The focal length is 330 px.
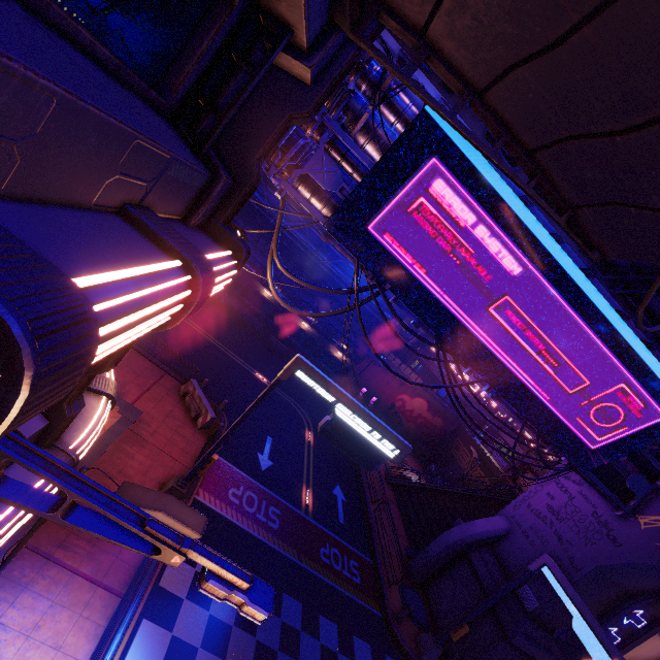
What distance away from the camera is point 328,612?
1328 centimetres

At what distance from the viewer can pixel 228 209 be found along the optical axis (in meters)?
4.43

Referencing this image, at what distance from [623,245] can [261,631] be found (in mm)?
14128

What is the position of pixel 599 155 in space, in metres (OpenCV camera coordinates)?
(2.48, -1.61, 3.04)

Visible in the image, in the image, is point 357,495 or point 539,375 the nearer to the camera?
point 539,375

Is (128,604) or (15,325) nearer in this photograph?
(15,325)

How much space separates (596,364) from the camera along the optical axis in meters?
11.0

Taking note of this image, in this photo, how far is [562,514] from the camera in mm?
16328

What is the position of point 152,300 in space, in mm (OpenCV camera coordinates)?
(-1212, -200, 2248)

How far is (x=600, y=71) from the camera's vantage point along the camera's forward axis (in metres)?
2.44

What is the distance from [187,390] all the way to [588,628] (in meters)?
18.5

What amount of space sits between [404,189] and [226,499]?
13700mm

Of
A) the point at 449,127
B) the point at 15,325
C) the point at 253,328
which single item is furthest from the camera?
the point at 253,328

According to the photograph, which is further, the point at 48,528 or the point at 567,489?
the point at 567,489

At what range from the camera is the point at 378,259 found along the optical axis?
10523 mm

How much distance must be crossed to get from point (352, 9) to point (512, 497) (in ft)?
110

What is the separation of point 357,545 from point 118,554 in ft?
40.9

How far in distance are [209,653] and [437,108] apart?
45.1 ft

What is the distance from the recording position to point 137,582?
927 centimetres

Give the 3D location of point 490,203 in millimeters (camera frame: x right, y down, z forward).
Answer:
(4484, -3532, 9227)

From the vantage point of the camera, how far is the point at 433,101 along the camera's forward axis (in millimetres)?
3590

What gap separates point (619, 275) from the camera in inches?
362

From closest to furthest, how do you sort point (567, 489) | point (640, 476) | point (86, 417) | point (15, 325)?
point (15, 325)
point (86, 417)
point (640, 476)
point (567, 489)
